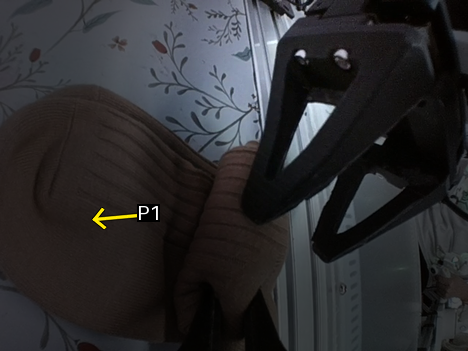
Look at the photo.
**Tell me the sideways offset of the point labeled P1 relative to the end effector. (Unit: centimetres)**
Left by 4.5 cm.

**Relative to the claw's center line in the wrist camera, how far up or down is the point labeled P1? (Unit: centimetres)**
Up by 4.2 cm.

